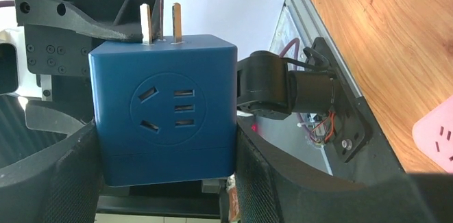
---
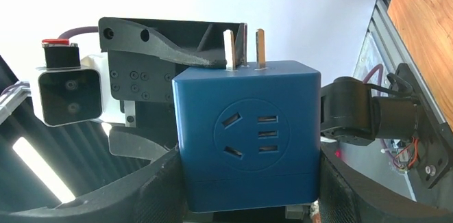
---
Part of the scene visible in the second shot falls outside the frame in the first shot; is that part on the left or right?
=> left
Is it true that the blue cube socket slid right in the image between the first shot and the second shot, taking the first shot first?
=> yes
